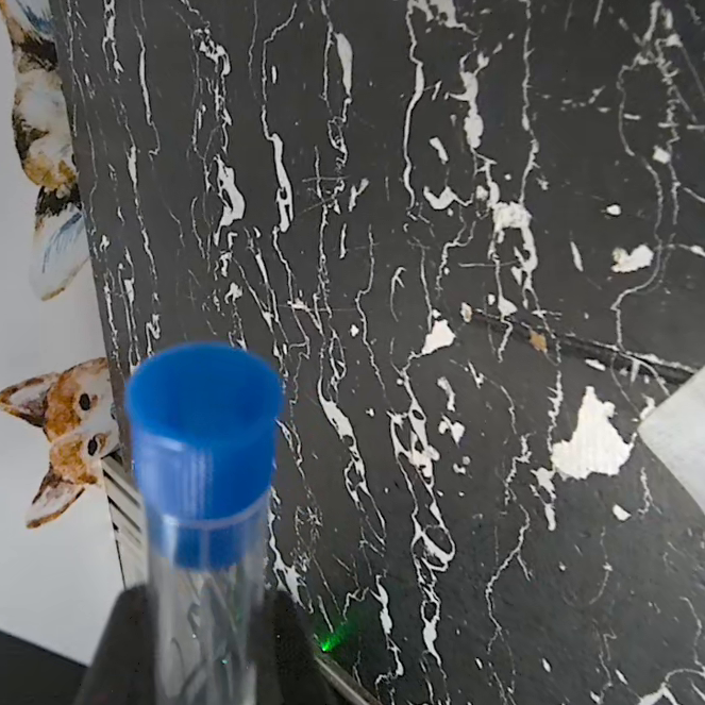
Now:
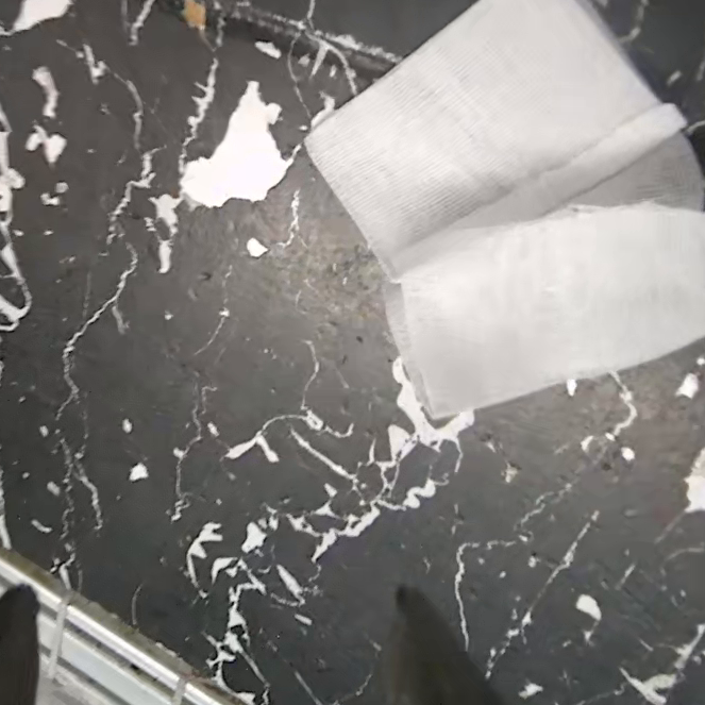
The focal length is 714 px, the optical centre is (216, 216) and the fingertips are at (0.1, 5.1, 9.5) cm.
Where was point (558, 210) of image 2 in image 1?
out of view
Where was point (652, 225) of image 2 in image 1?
out of view
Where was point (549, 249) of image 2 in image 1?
out of view
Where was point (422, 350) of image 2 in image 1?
out of view
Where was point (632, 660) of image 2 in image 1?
out of view
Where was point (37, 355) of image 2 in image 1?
[465, 594]
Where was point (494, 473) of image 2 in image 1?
out of view
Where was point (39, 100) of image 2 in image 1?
[443, 399]
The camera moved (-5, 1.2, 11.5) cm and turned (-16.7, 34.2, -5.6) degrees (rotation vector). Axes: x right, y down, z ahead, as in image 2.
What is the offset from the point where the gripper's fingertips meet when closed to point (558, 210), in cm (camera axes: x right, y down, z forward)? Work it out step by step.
Same point in image 1: out of view, so can't triangulate
Depth by eye ≈ 15.9 cm
Right of the camera = (x − centre x) × depth ÷ focal length = (558 − 216) × 15.9 ÷ 714 = 7.6 cm
Down from the camera = (y − centre y) × depth ÷ focal length = (210 − 216) × 15.9 ÷ 714 = -0.1 cm
Offset = (right, down, depth) − fingertips = (7.6, -0.1, 15.9) − (0.1, 5.1, 9.5) = (7.5, -5.2, 6.4) cm
Is that point where the fingertips would close? no
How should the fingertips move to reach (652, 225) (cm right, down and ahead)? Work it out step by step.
Same point in image 1: out of view, so can't triangulate
Depth by eye ≈ 14.9 cm
Right of the camera = (x − centre x) × depth ÷ focal length = (652 − 216) × 14.9 ÷ 714 = 9.1 cm
Down from the camera = (y − centre y) × depth ÷ focal length = (225 − 216) × 14.9 ÷ 714 = 0.2 cm
Offset = (right, down, depth) − fingertips = (9.1, 0.2, 14.9) − (0.1, 5.1, 9.5) = (9.0, -4.9, 5.4) cm
Is that point where the fingertips would close? no
